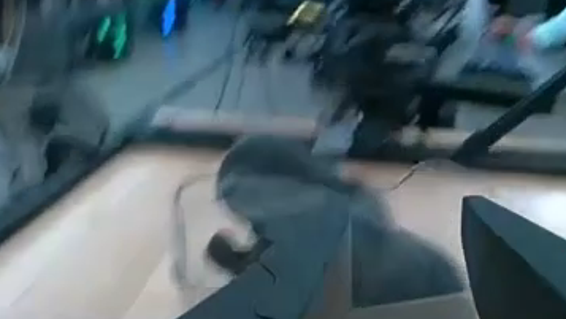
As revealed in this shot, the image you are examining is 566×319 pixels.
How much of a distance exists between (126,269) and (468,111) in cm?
81.6

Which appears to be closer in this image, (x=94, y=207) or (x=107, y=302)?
(x=107, y=302)

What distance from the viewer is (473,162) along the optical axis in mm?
738

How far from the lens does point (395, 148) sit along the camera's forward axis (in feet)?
2.50

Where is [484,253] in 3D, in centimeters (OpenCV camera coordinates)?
(3.6, 1.7, 8.8)

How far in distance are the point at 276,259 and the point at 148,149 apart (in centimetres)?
74.1

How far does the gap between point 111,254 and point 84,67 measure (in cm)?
469.3

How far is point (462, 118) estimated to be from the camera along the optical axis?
108.6cm

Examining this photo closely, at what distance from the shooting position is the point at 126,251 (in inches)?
21.05

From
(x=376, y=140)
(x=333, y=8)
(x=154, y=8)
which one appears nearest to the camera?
(x=333, y=8)

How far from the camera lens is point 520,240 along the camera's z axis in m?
0.08

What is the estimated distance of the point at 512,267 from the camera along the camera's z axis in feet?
0.25

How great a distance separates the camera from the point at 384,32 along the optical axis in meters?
0.55

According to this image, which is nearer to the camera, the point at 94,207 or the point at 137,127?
the point at 94,207

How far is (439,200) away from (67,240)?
425 mm

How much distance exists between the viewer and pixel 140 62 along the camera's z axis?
195.84 inches

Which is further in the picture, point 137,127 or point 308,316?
point 137,127

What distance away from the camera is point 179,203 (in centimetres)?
63.4

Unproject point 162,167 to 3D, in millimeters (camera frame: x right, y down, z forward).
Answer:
(-160, 9, 731)

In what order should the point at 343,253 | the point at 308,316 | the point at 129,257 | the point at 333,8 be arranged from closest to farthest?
the point at 308,316
the point at 343,253
the point at 129,257
the point at 333,8

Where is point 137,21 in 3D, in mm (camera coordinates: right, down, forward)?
(-1332, -1287, 4893)

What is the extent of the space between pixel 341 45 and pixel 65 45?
4.73 m

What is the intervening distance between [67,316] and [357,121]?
488mm
